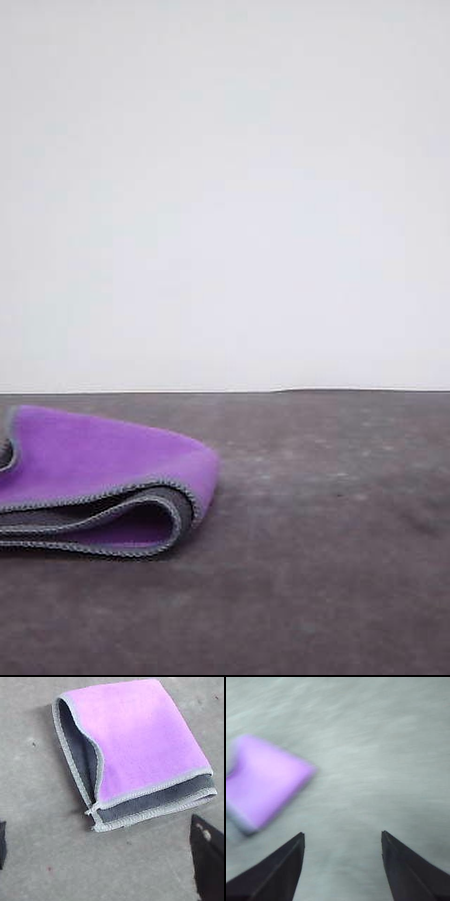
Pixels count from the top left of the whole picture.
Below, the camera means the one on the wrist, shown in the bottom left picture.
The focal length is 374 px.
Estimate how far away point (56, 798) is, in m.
0.324
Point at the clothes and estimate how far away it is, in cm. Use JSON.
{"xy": [136, 751], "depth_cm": 34.9}
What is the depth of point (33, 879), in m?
0.285
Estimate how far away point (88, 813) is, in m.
0.318
